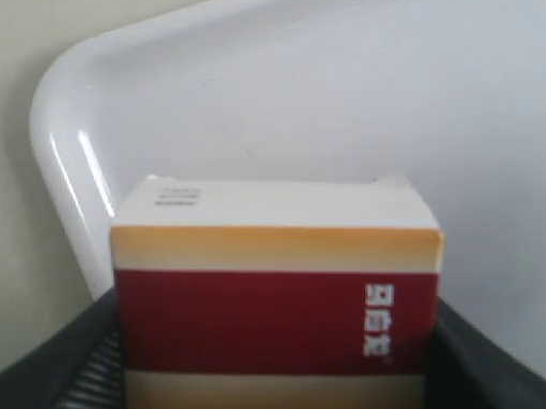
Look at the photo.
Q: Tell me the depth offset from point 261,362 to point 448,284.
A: Around 11.8 centimetres deeper.
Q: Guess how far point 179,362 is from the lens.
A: Maybe 9.5 centimetres.
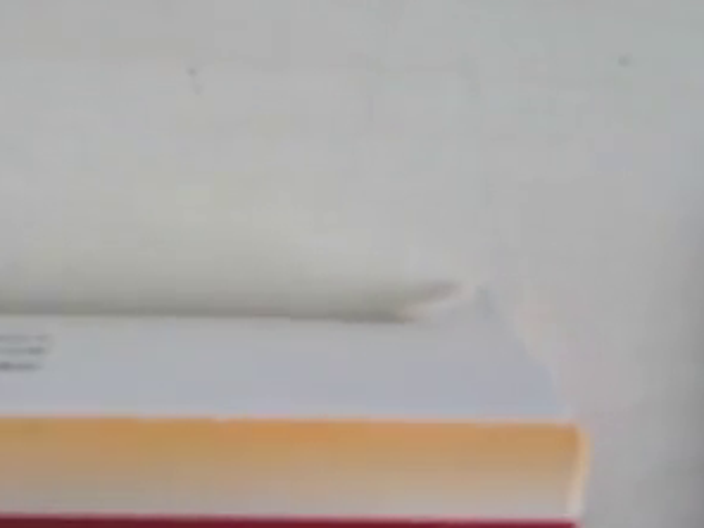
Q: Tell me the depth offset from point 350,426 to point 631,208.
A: Around 3.5 centimetres deeper.
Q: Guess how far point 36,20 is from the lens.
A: Maybe 11.2 centimetres.
